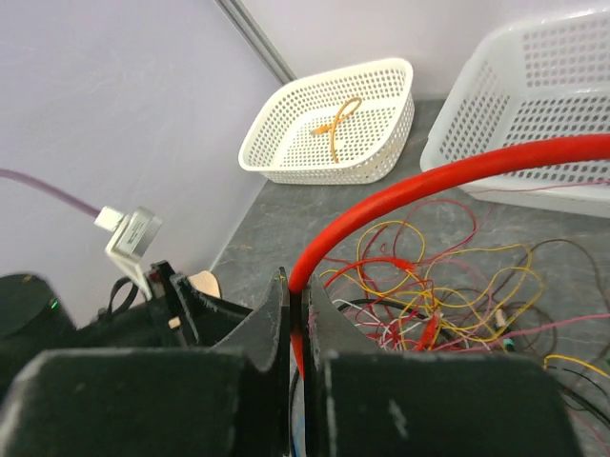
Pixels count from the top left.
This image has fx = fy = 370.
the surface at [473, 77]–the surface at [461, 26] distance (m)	0.104
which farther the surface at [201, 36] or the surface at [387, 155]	surface at [201, 36]
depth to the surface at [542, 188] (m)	0.366
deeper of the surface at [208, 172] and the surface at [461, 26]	surface at [208, 172]
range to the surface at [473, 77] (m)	0.510
